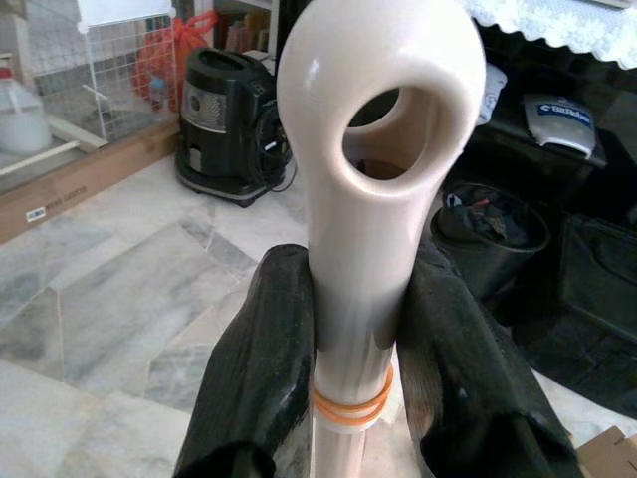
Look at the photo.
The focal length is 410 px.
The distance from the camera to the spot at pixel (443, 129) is six centimetres.
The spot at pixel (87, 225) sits one hundred sixteen centimetres from the camera.
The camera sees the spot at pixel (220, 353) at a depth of six centimetres.
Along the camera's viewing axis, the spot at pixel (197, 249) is one hundred eighteen centimetres out.
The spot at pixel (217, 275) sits one hundred twelve centimetres from the camera.
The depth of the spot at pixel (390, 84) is six centimetres.
